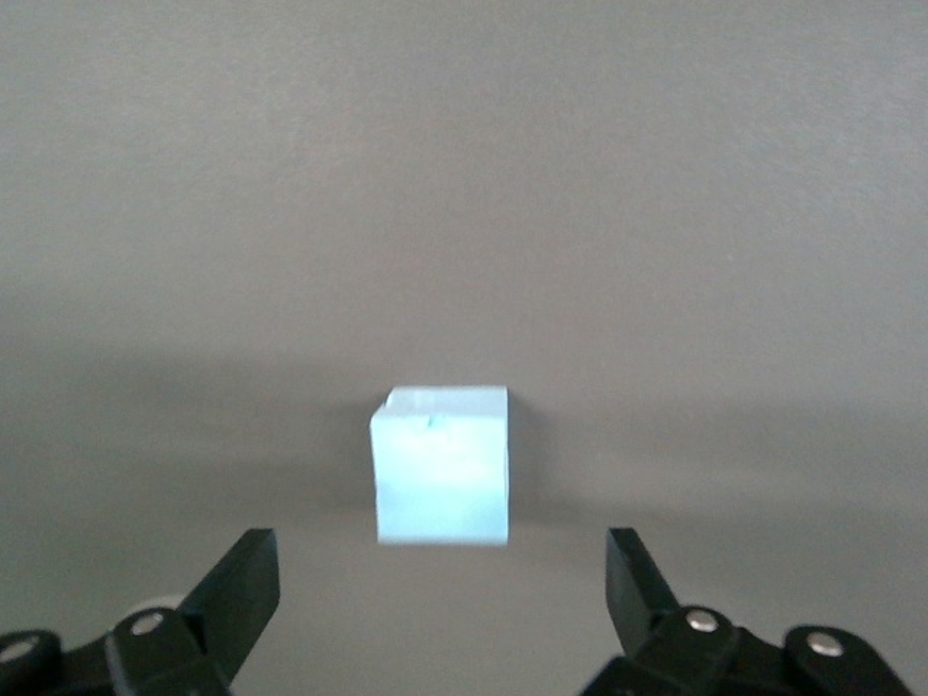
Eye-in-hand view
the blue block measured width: 5.9 cm.
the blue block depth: 24.8 cm.
